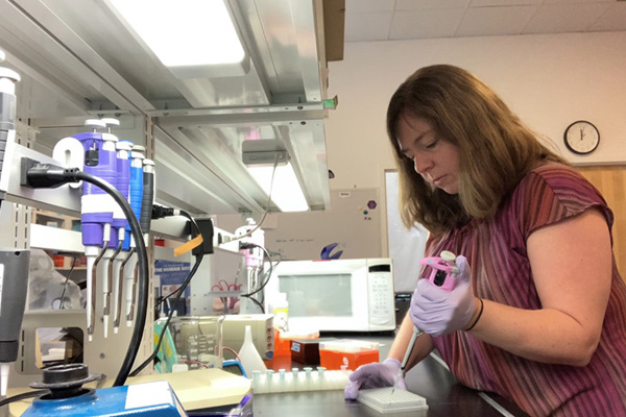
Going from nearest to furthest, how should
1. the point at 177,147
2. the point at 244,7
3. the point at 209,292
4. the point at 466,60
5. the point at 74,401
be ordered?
the point at 74,401, the point at 244,7, the point at 177,147, the point at 209,292, the point at 466,60

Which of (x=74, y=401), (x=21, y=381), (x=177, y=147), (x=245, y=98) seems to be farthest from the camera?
(x=177, y=147)

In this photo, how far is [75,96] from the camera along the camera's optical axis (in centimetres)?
107

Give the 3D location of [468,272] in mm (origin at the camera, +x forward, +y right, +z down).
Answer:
(1042, 329, 135)

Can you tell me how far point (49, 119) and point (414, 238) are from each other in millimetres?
3358

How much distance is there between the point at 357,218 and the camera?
4098 millimetres

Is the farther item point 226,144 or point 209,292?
point 209,292

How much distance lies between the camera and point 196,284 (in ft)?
6.68

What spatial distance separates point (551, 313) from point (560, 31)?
12.5ft

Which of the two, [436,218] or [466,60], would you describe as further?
[466,60]

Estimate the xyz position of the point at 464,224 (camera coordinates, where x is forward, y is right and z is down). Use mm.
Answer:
(1377, 423, 45)

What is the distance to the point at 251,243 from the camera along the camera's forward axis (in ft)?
6.91

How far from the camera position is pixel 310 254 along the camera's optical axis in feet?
13.4

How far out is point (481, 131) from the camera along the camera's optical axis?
1.18 metres

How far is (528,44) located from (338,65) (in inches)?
61.9

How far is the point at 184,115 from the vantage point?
3.96 feet

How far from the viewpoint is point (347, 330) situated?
252 cm

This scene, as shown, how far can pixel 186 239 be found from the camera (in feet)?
4.11

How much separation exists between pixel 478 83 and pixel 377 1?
260 centimetres

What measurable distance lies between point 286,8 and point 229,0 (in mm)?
125

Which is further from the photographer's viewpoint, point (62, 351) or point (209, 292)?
point (209, 292)

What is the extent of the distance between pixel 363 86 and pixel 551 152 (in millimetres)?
3044

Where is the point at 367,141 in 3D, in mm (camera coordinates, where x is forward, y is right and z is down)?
(4129, 458, -562)
